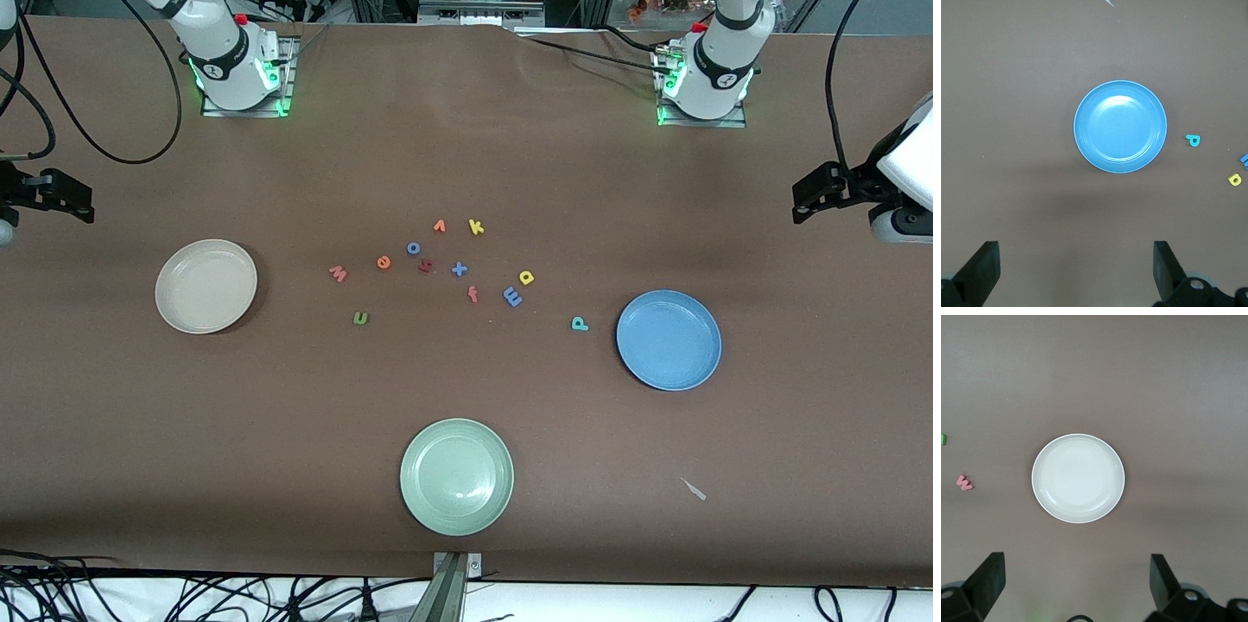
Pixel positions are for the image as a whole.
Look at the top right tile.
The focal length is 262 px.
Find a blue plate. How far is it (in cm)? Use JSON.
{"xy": [1120, 127], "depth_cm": 57.0}
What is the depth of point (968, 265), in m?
0.121
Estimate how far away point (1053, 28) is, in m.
0.540
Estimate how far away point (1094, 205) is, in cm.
60.4
